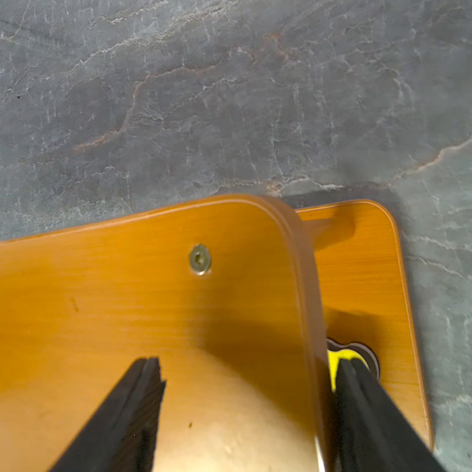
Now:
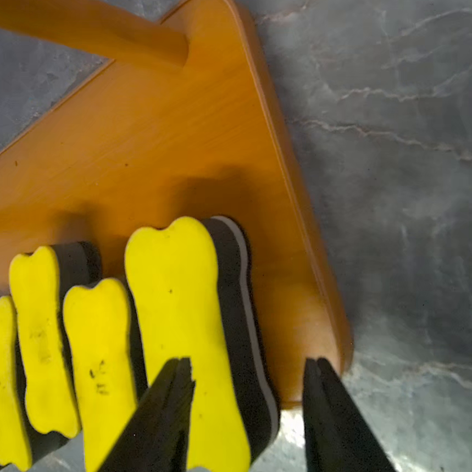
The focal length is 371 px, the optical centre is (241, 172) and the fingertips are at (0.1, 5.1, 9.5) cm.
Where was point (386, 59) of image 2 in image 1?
[438, 224]
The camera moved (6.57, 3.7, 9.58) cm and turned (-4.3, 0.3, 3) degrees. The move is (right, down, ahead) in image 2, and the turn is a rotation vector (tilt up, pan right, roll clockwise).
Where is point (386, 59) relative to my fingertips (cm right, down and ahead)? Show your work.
In image 1: (438, 224)
Lens distortion: small, but non-square pixels can throw off triangulation
Depth ≈ 11.1 cm
Right of the camera ≈ 4.3 cm
Down from the camera ≈ -3.2 cm
From the fingertips = (right, down, depth) − fingertips = (4.3, -3.2, 11.1) − (0.1, 5.1, 9.5) = (4.2, -8.3, 1.6) cm
Between the fingers? no
